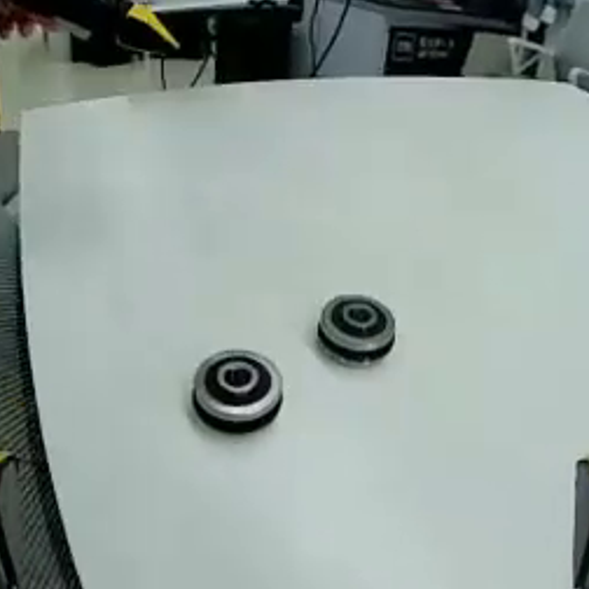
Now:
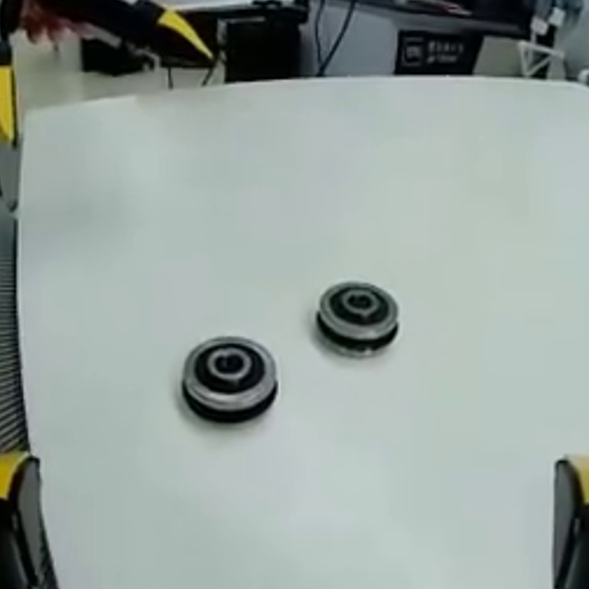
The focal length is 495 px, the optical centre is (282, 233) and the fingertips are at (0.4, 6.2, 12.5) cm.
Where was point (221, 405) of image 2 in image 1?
[230, 417]
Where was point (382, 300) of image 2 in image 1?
[380, 313]
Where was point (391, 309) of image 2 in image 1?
[388, 322]
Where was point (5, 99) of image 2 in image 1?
out of view
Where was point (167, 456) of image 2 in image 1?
[179, 466]
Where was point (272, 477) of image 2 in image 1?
[281, 487]
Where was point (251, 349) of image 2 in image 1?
[258, 362]
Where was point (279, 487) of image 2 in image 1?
[288, 496]
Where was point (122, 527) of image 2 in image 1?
[141, 533]
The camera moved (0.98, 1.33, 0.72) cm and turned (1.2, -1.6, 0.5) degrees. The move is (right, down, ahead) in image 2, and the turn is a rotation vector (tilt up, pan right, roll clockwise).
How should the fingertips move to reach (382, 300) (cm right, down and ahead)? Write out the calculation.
In image 1: (380, 313)
Lens distortion: small
Corrected for the turn = (380, 313) rotated by (-1.2, 1.6, -0.5) degrees = (396, 323)
Shift in y = 323 - 300 = 23 px
Pixels from centre = 323 - 233 = 90 px
Depth = (focal length · move down - pixels from centre · move ahead) / shift = (495 · 1.33 - 90 · 0.72) / 23 = (658.35 - 64.8) / 23 = 593.55 / 23 = 25.8 cm
Right of the camera = (x - centre x) · depth / focal length = (382 - 282) · 25.8 / 495 = 5.2 cm
Down from the camera = (y - centre y) · depth / focal length = (300 - 233) · 25.8 / 495 = 3.5 cm
From the fingertips = (right, down, depth) - fingertips = (5.2, 3.5, 25.8) - (0.4, 6.2, 12.5) = (4.8, -2.7, 13.3) cm
Would closing now pinch that exact spot? no
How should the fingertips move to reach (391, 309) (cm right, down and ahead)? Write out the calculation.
In image 1: (388, 322)
Lens distortion: small
Corrected for the turn = (388, 322) rotated by (-1.2, 1.6, -0.5) degrees = (404, 332)
Shift in y = 332 - 309 = 23 px
Pixels from centre = 332 - 233 = 99 px
Depth = (focal length · move down - pixels from centre · move ahead) / shift = (495 · 1.33 - 99 · 0.72) / 23 = (658.35 - 71.28) / 23 = 587.07 / 23 = 25.5 cm
Right of the camera ≈ 5.8 cm
Down from the camera ≈ 4.0 cm
From the fingertips = (right, down, depth) - fingertips = (5.8, 4.0, 25.5) - (0.4, 6.2, 12.5) = (5.4, -2.2, 13.0) cm
Would closing now pinch that exact spot? no
